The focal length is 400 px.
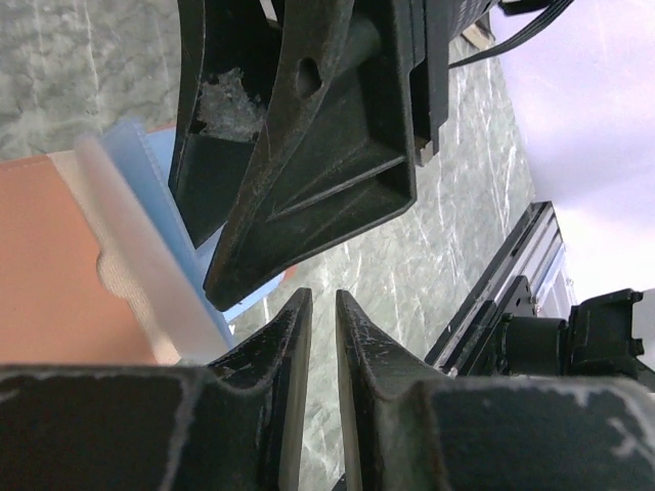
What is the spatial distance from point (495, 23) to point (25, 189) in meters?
0.569

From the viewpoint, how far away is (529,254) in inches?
21.50

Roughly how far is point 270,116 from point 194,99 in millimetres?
39

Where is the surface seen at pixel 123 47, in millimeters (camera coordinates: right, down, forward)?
(-98, -97, 191)

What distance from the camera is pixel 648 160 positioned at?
52.6 cm

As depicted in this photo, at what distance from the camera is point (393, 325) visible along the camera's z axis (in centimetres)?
32.1

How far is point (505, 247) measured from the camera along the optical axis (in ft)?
1.621

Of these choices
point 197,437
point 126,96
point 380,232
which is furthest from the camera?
point 380,232

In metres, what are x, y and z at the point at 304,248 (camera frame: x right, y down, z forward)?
(-0.008, 0.000, 0.143)

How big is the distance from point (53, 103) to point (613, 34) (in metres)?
0.596

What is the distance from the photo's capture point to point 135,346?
18.5 cm

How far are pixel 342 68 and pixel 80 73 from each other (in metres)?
0.141

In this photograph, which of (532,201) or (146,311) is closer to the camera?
(146,311)

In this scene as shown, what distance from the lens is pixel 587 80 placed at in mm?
521

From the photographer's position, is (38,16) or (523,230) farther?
(523,230)

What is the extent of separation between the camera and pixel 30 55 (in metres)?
0.165

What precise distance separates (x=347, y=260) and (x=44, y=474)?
261 millimetres

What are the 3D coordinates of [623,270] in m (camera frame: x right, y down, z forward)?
(0.462, 0.035, 0.616)

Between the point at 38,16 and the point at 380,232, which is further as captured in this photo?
the point at 380,232

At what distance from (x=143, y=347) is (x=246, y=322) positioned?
5.7 cm

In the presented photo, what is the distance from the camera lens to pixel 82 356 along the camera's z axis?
16.9 centimetres

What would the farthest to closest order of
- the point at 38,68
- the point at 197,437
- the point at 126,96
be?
the point at 126,96
the point at 38,68
the point at 197,437

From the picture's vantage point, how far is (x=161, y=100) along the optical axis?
0.203m
